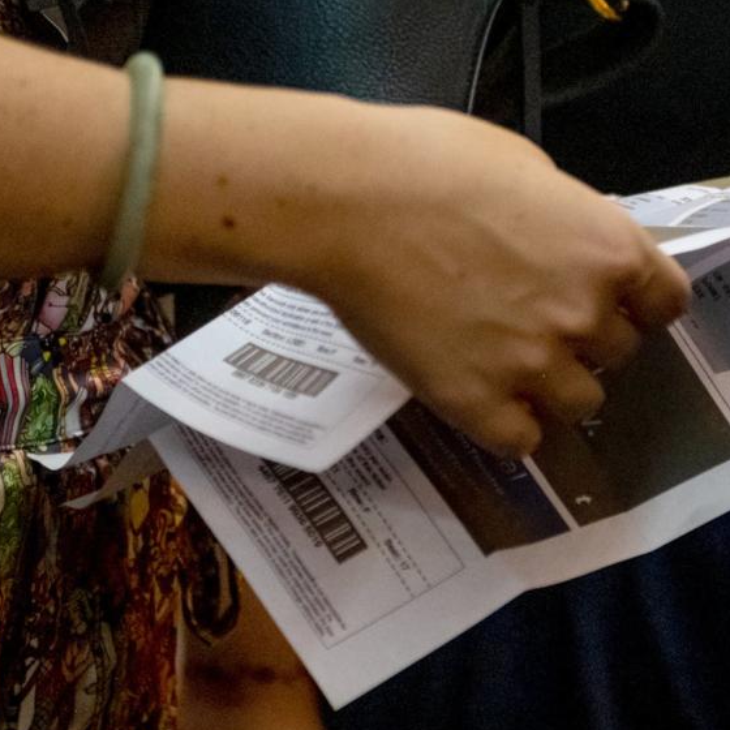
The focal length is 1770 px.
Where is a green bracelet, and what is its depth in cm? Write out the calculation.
Position in the image: (137, 167)
Endpoints: (114, 290), (153, 55)
Size in the image = √((153 - 114)² + (290 - 55)²) = 238 px
Actual size ≈ 6.3 cm
Depth = focal length · actual size / size in the image = 1770 · 6.3 / 238 = 46.9 cm
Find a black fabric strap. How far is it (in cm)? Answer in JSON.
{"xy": [531, 59], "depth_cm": 72.3}
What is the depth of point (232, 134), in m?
0.471
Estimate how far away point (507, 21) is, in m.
0.718
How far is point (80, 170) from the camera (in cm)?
46.1
